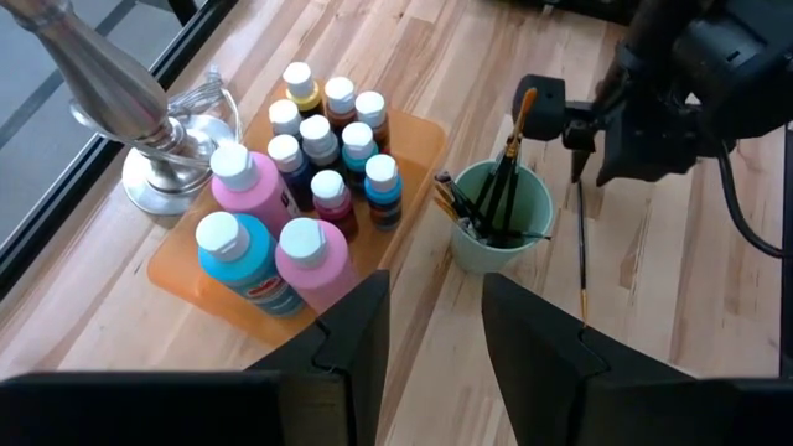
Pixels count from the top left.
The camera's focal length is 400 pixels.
- Quick one: fingertip distance to the orange tray @ [419, 134]?
(A) 17 centimeters (B) 34 centimeters (C) 9 centimeters (D) 68 centimeters
- B
